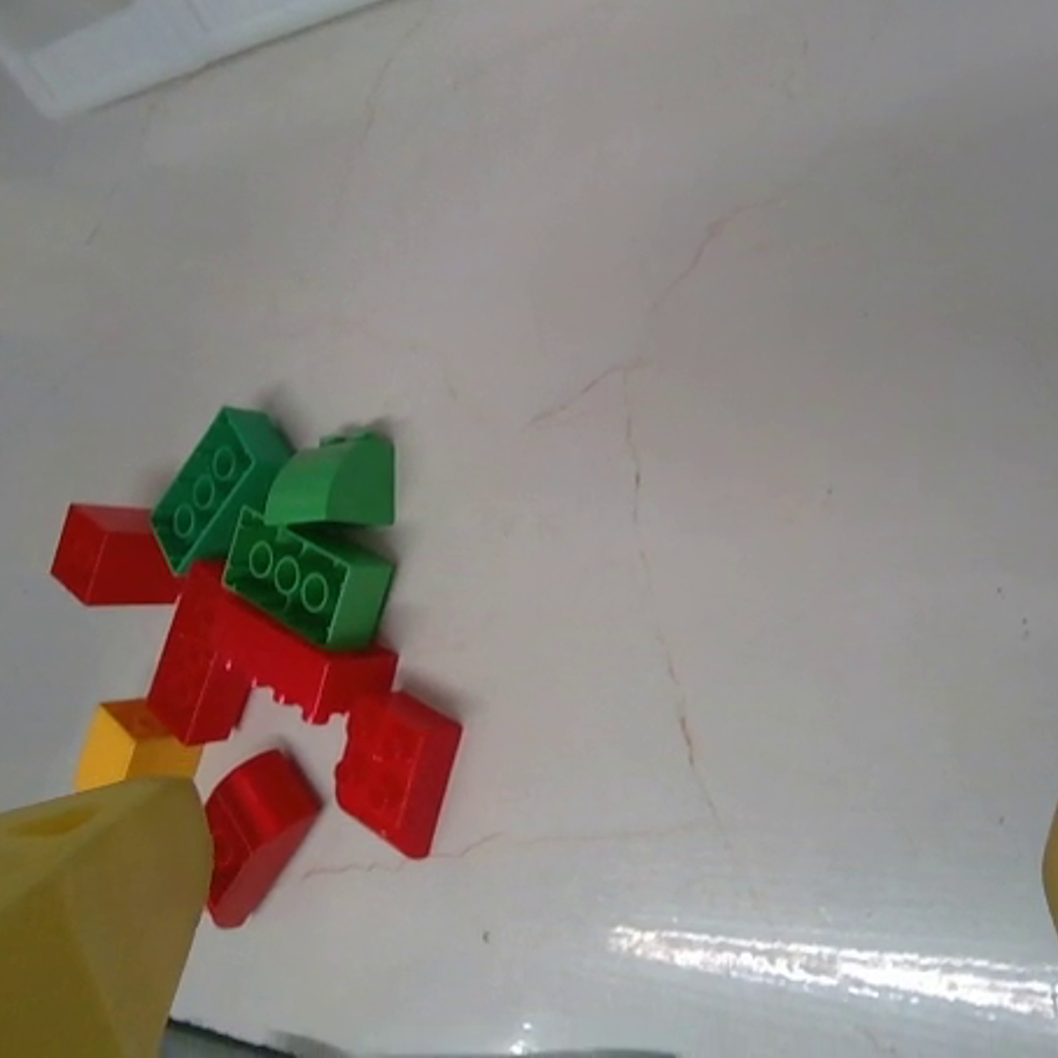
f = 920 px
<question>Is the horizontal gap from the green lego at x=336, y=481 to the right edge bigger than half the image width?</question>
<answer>yes</answer>
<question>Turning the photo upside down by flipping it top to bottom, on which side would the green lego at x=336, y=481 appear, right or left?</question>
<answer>left</answer>
